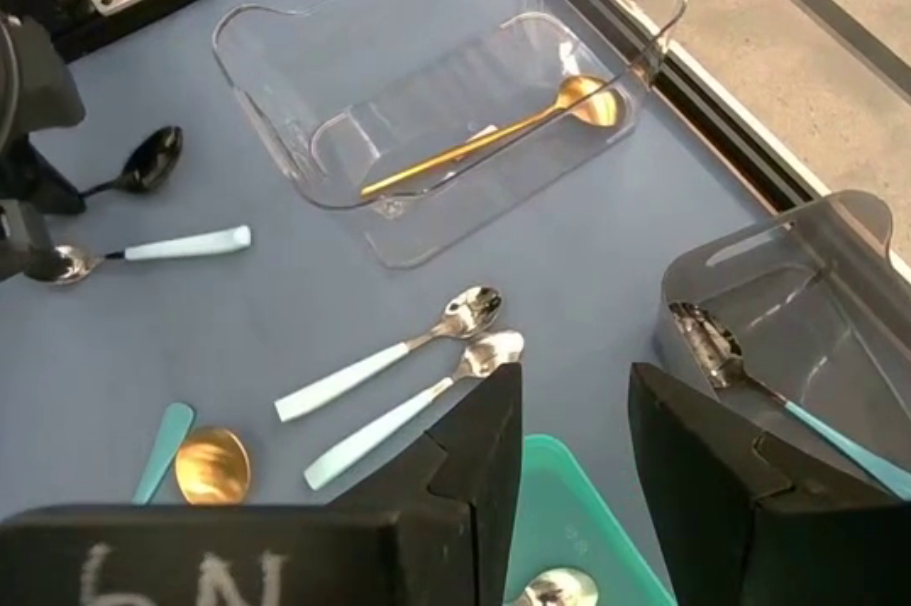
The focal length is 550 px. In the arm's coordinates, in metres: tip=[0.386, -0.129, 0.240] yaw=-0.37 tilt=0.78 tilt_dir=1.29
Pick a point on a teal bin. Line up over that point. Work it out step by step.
Teal bin: at (566, 535)
Going straight down, the gripper lands at: (587, 478)
Error right in the picture ≈ -0.014 m
Error up in the picture ≈ -0.026 m
Picture right, in the arm's axes = (cos(yaw), sin(yaw)) = (cos(-0.37), sin(-0.37)) = (0.932, -0.362)
Picture up, in the arm's axes = (-sin(yaw), cos(yaw)) = (0.362, 0.932)
Move = error right × picture right + error up × picture up = -0.014 × (0.932, -0.362) + (-0.026) × (0.362, 0.932) = (-0.022, -0.019) m
Target = tip + move = (0.386, -0.129) + (-0.022, -0.019) = (0.364, -0.148) m
Distance to move = √((-0.022)² + (-0.019)²) = 0.029 m
Lined up to begin with (within 0.02 m)? 0.029 ≥ 0.02, so no
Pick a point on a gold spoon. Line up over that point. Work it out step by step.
Gold spoon: at (212, 464)
Going straight down, the gripper lands at: (587, 478)
Error right in the picture ≈ -0.218 m
Error up in the picture ≈ 0.010 m
Picture right, in the arm's axes = (cos(yaw), sin(yaw)) = (cos(-0.37), sin(-0.37)) = (0.932, -0.362)
Picture up, in the arm's axes = (-sin(yaw), cos(yaw)) = (0.362, 0.932)
Move = error right × picture right + error up × picture up = -0.218 × (0.932, -0.362) + 0.010 × (0.362, 0.932) = (-0.200, 0.088) m
Target = tip + move = (0.386, -0.129) + (-0.200, 0.088) = (0.186, -0.041) m
Distance to move = √((-0.200)² + 0.088²) = 0.219 m
Lined up to begin with (within 0.02 m)? 0.219 ≥ 0.02, so no
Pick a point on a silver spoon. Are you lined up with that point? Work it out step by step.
Silver spoon: at (473, 310)
Going straight down, the gripper lands at: (587, 478)
Error right in the picture ≈ -0.071 m
Error up in the picture ≈ 0.110 m
Picture right, in the arm's axes = (cos(yaw), sin(yaw)) = (cos(-0.37), sin(-0.37)) = (0.932, -0.362)
Picture up, in the arm's axes = (-sin(yaw), cos(yaw)) = (0.362, 0.932)
Move = error right × picture right + error up × picture up = -0.071 × (0.932, -0.362) + 0.110 × (0.362, 0.932) = (-0.026, 0.128) m
Target = tip + move = (0.386, -0.129) + (-0.026, 0.128) = (0.360, -0.001) m
Distance to move = √((-0.026)² + 0.128²) = 0.131 m
Lined up (within 0.02 m)? 0.131 ≥ 0.02, so no
